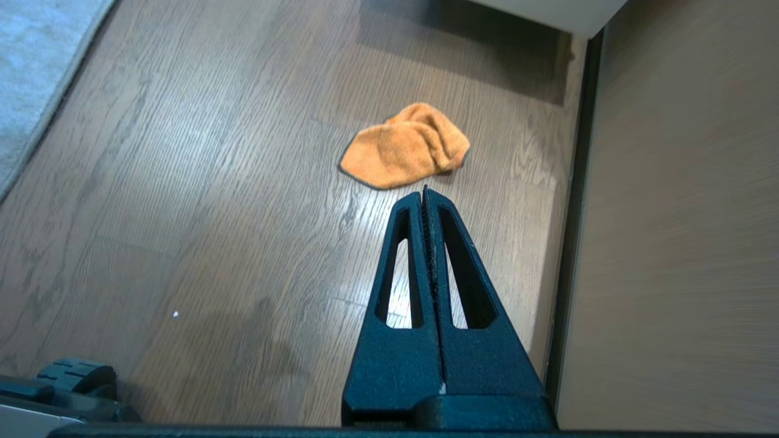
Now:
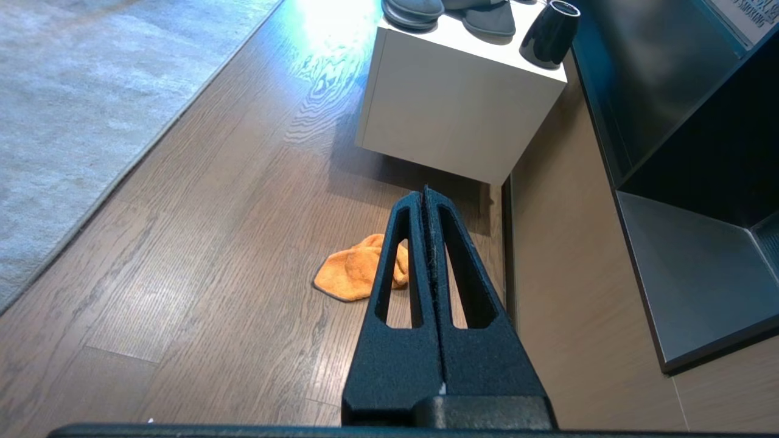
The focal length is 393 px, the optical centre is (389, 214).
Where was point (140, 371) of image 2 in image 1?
[157, 264]
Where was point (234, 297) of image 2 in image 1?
[249, 182]
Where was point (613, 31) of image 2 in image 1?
out of view
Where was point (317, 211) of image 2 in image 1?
[345, 70]
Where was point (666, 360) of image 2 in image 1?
out of view
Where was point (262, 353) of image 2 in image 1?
[284, 248]
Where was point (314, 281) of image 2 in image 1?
[341, 163]
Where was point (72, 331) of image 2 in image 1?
[80, 219]
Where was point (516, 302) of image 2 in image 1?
[583, 199]
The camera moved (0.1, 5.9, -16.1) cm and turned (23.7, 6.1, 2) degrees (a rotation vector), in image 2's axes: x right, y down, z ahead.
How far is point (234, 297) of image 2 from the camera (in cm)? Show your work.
Match in image 1: (249, 182)
Lens distortion: small
With the camera's turn undone = (249, 182) rotated by (-23.7, -6.1, -2) degrees = (191, 359)
Disparity in y = 359 - 297 = 62 px
Pixels from centre = 359 - 214 = 145 px
Depth = (focal length * move down - pixels from centre * move ahead) / disparity = (393 * 5.9 - 145 * (-16.1)) / 62 = (2318.7 - (-2334.5)) / 62 = 4653.2 / 62 = 75.1 cm
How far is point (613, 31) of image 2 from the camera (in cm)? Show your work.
Match in image 1: out of view, so can't triangulate
Depth by eye ~ 77.1 cm
